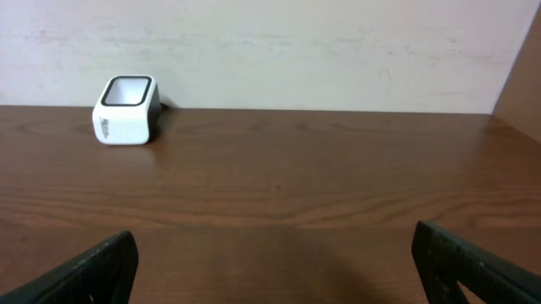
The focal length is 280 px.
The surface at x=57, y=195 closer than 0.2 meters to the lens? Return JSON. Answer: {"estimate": false}
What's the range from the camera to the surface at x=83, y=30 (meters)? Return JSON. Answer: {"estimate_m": 0.51}
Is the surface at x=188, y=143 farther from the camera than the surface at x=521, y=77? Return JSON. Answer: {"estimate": false}
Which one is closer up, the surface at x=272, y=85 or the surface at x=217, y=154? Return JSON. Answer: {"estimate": "surface at x=217, y=154"}
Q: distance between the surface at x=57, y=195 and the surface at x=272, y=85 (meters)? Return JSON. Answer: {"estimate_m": 0.41}
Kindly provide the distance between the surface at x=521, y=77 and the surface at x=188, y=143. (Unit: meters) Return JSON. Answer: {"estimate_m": 0.67}
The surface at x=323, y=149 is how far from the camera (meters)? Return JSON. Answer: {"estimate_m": 0.47}
